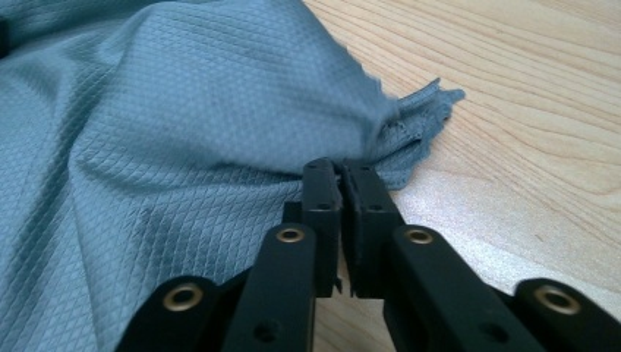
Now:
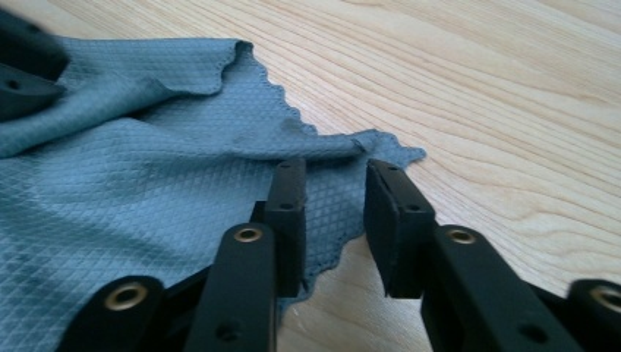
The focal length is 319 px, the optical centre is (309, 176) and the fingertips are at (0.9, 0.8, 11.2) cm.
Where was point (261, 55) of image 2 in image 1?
[329, 30]
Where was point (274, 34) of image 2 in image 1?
[341, 9]
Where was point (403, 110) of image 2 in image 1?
[475, 82]
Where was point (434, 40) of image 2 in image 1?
[508, 9]
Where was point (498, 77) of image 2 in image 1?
[582, 45]
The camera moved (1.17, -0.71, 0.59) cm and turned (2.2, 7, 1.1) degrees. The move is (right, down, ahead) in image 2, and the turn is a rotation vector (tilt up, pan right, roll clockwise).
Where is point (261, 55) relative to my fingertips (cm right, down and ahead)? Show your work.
Same point in image 1: (329, 30)
Lens distortion: small
Without the rotation = (329, 30) rotated by (-2.2, -7, -1.1) degrees = (287, 45)
Disparity in x = 287 − 261 = 26 px
Pixels from centre = 287 − 309 = -22 px
Depth = (focal length × move right − pixels from centre × move ahead) / disparity = (319 × 1.17 − (-22) × 0.59) / 26 = (373.23 − (-12.98)) / 26 = 386.21 / 26 = 14.9 cm
Right of the camera = (x − centre x) × depth / focal length = (261 − 309) × 14.9 / 319 = -2.2 cm
Down from the camera = (y − centre y) × depth / focal length = (55 − 176) × 14.9 / 319 = -5.7 cm
Offset = (right, down, depth) − fingertips = (-2.2, -5.7, 14.9) − (0.9, 0.8, 11.2) = (-3.1, -6.5, 3.7) cm
Between the fingers? no
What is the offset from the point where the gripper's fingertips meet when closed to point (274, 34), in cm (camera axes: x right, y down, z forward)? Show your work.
Same point in image 1: (341, 9)
Lens distortion: small
Without the rotation = (341, 9) rotated by (-2.2, -7, -1.1) degrees = (299, 25)
Disparity in x = 299 − 274 = 25 px
Pixels from centre = 299 − 309 = -10 px
Depth = (focal length × move right − pixels from centre × move ahead) / disparity = (319 × 1.17 − (-10) × 0.59) / 25 = (373.23 − (-5.9)) / 25 = 379.13 / 25 = 15.2 cm
Right of the camera = (x − centre x) × depth / focal length = (274 − 309) × 15.2 / 319 = -1.7 cm
Down from the camera = (y − centre y) × depth / focal length = (34 − 176) × 15.2 / 319 = -6.8 cm
Offset = (right, down, depth) − fingertips = (-1.7, -6.8, 15.2) − (0.9, 0.8, 11.2) = (-2.6, -7.6, 4.0) cm
Between the fingers? no
